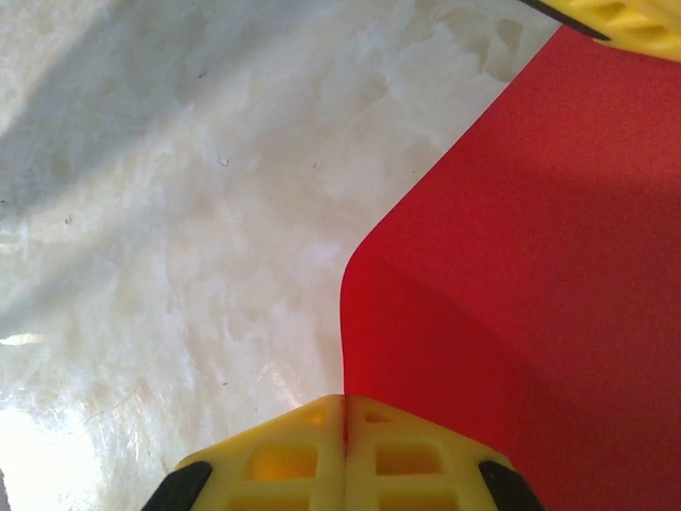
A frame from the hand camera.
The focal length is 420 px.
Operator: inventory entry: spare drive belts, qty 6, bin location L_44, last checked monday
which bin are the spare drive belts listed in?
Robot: they're listed in bin L_44.
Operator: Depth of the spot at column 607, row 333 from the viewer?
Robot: around 10.1 cm
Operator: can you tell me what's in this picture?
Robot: a yellow gripper with its fingertips closed at the edge of a flat red sheet, on a shiny, cream-coloured marble-look surface.
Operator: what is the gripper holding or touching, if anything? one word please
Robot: sheet
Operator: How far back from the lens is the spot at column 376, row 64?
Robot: around 16.1 cm
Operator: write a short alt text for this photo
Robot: yellow gripper fingers at the edge of a red sheet on a pale marbled surface.
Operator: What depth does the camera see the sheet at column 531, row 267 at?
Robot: around 11.2 cm
